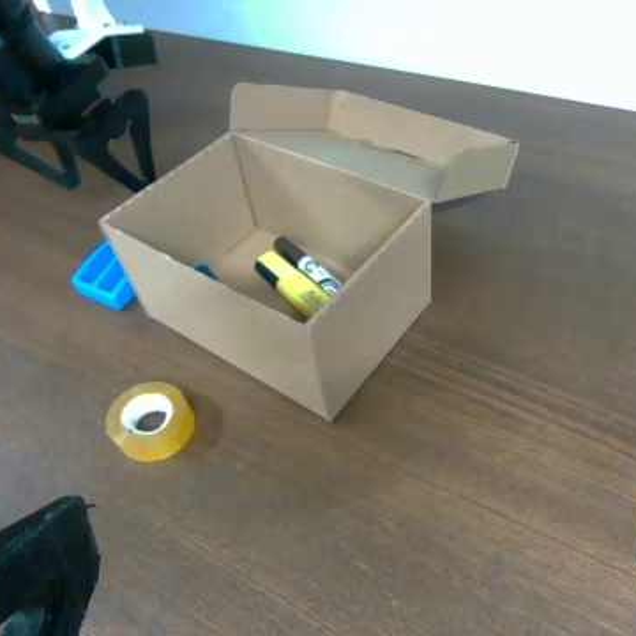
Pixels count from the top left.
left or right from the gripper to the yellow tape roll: left
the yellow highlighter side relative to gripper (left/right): left
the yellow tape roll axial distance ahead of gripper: 0.24 m
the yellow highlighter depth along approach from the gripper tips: 0.38 m
